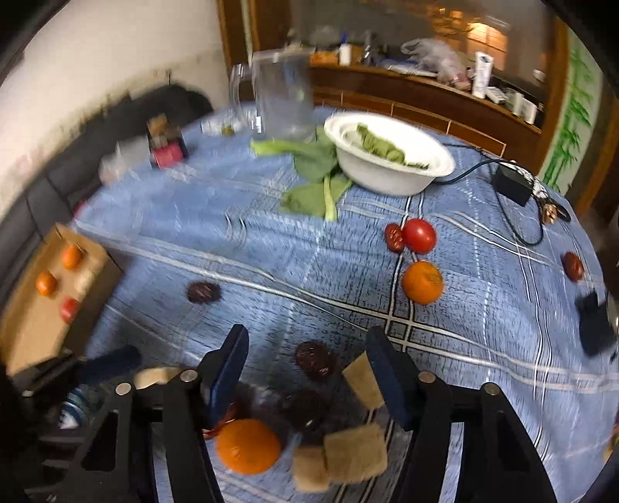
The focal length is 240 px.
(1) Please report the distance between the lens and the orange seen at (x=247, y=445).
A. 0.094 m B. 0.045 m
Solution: A. 0.094 m
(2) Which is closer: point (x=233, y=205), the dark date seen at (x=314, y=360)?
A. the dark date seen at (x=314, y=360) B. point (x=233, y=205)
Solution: A. the dark date seen at (x=314, y=360)
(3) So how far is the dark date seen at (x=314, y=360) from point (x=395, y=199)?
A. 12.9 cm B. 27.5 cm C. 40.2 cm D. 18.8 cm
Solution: D. 18.8 cm
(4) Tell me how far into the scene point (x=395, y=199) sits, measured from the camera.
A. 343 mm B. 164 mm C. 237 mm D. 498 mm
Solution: C. 237 mm
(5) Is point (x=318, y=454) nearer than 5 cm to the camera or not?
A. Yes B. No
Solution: B. No
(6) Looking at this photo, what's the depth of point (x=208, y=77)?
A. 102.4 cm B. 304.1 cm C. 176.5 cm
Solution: A. 102.4 cm
